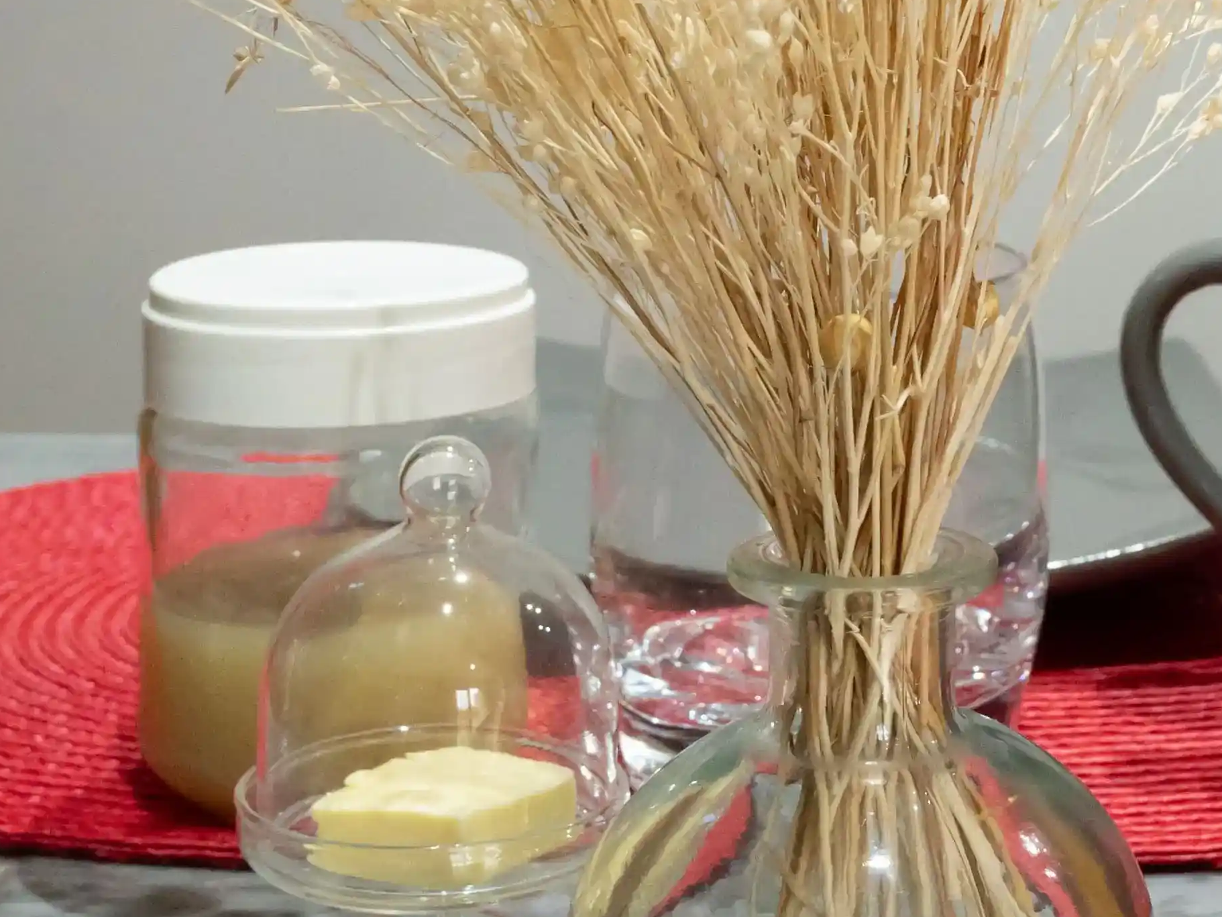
Q1. Say how far the jar with white lid at (302, 450) is from the white plastic lid at (342, 336). Measure in inches. Number only.
A1. 0.9

Q2. Give an estimate of the overall length of the white plastic lid at (342, 336). Measure in inches. Number only.
A2. 2.4

Q3. Let's figure out how wide the jar with white lid at (302, 450) is. Measure in inches. Number only.
A3. 2.5

Q4. In the real world, how long is the jar with white lid at (302, 450)? Measure in inches. Number only.
A4. 3.5

